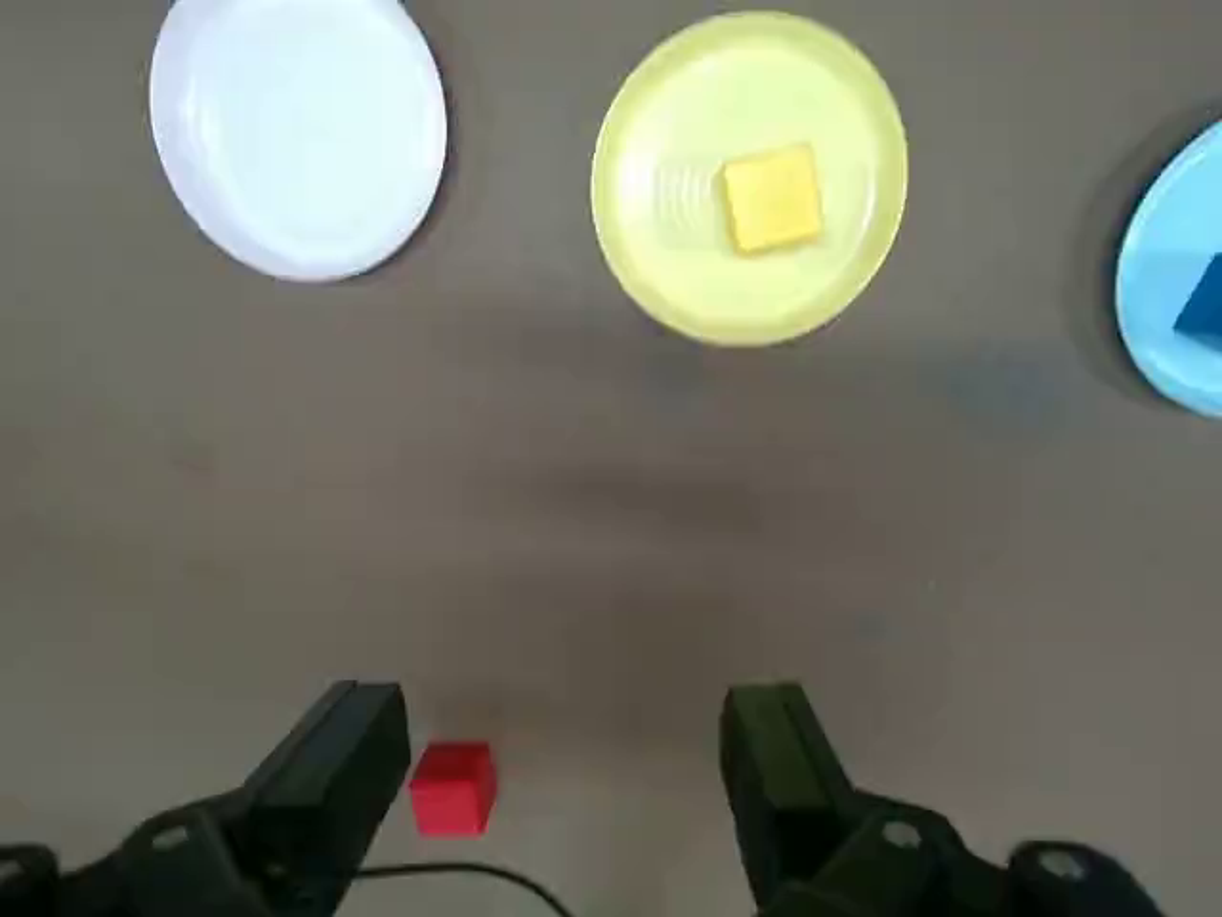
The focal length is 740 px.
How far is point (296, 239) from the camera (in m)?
0.471
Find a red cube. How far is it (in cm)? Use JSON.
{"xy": [453, 788], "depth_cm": 53.1}
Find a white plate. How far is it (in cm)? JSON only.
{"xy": [298, 130], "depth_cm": 45.5}
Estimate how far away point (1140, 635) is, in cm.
51.0
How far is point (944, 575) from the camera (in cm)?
50.9
